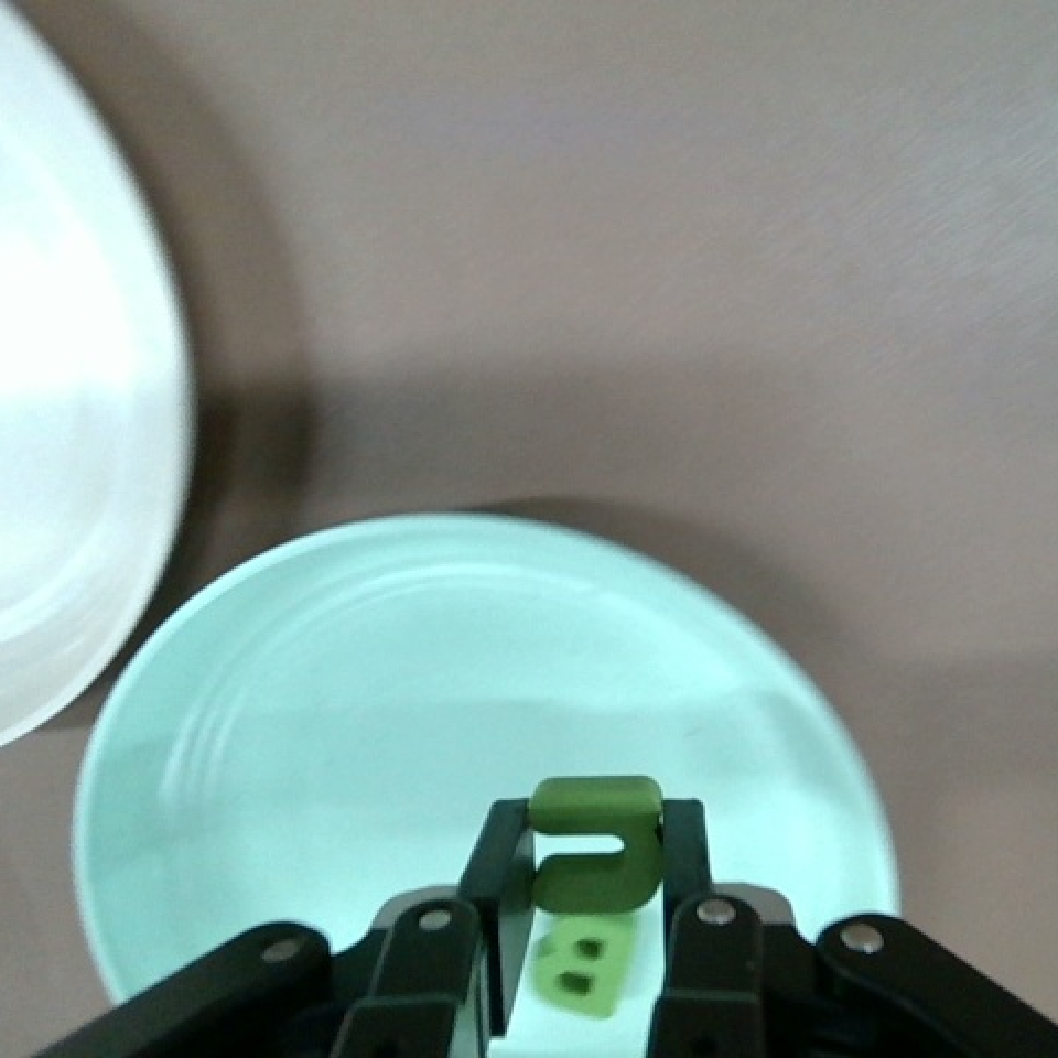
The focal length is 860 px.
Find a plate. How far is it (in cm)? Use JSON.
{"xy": [67, 380], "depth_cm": 20.0}
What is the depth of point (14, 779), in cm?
23.9
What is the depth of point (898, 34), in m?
0.178
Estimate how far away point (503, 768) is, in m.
0.219
